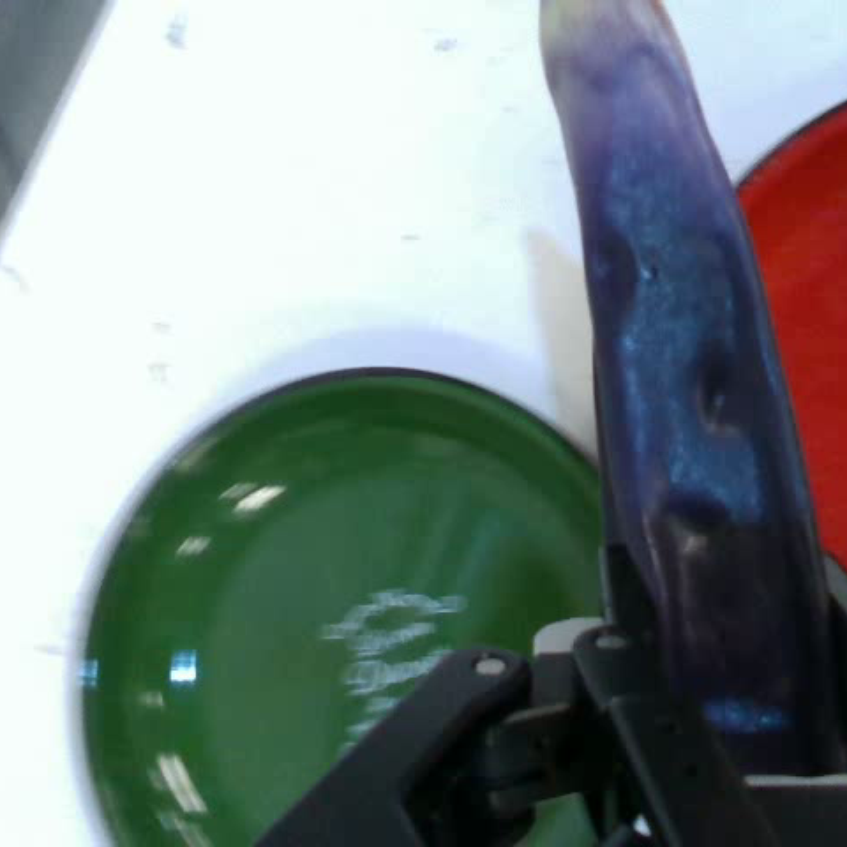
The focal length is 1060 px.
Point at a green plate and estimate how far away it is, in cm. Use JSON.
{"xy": [373, 521], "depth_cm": 41.0}
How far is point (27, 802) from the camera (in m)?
0.423
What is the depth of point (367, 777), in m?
0.110
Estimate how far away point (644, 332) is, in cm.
16.8
